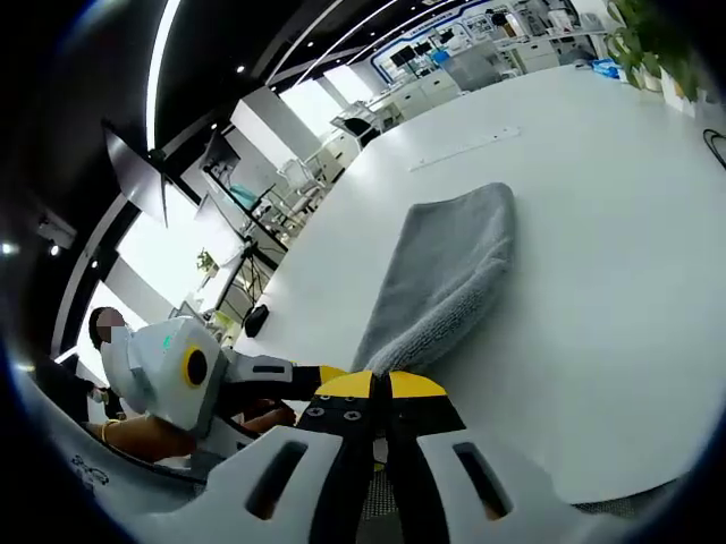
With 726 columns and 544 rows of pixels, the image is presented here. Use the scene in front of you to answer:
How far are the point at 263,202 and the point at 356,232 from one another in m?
2.105

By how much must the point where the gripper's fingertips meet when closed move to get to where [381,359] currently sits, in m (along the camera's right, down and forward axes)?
(-0.008, -0.002, 0.000)

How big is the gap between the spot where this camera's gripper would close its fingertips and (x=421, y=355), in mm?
20

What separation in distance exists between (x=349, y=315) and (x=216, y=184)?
6.441ft

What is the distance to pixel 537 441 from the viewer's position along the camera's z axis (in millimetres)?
117

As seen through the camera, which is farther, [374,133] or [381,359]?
[374,133]

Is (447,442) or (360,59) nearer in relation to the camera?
(447,442)

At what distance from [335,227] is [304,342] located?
347mm

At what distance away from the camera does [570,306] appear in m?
0.166

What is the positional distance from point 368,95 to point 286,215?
5066 millimetres

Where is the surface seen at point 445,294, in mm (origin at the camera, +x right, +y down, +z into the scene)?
(76, 31, 252)

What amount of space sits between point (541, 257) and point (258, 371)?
297mm

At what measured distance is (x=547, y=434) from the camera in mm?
115

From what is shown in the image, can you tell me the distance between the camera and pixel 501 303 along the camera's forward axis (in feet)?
0.720

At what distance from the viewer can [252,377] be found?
15.9cm

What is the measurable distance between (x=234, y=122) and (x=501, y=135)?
517.9cm

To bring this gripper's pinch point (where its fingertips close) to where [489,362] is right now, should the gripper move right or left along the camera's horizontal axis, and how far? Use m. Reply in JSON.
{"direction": "right", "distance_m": 0.095}

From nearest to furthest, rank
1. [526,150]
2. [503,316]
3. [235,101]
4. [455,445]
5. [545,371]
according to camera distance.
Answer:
[455,445] → [545,371] → [503,316] → [526,150] → [235,101]

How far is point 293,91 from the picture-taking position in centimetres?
447.7

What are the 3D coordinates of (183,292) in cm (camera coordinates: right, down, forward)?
(-356.0, 51.0, 338.9)

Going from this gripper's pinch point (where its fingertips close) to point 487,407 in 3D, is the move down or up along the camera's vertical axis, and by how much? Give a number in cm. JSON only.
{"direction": "down", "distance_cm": 6.8}

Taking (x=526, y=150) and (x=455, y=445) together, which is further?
(x=526, y=150)

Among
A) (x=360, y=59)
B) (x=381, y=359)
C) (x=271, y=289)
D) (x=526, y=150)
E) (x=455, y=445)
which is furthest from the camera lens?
(x=360, y=59)

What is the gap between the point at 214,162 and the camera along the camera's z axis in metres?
1.567

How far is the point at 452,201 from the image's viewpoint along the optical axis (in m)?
0.338

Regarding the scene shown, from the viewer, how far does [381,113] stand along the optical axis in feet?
8.681

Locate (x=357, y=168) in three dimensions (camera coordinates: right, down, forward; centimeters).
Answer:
(-7.0, -39.8, 92.6)
